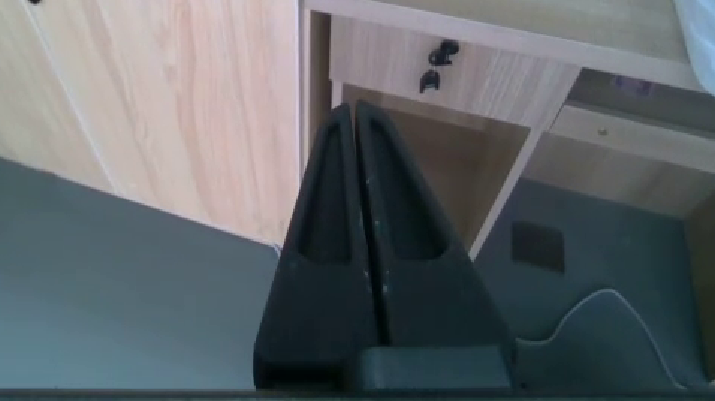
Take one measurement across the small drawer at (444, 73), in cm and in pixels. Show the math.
Actual size ≈ 28.2 cm
Edges: (331, 49), (565, 99)
Size in pixels = √((565 − 331)² + (99 − 49)²) = 239 px
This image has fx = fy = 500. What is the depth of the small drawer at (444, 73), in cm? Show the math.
Distance from the camera = focal length × actual size ÷ size in pixels = 500 × 28.2 ÷ 239 = 59.0 cm
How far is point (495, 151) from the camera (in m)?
0.855
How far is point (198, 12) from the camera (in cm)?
63.8
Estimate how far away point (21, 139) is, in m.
1.028
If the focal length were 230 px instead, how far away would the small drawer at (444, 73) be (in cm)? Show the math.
Distance from the camera = focal length × actual size ÷ size in pixels = 230 × 28.2 ÷ 239 = 27.1 cm
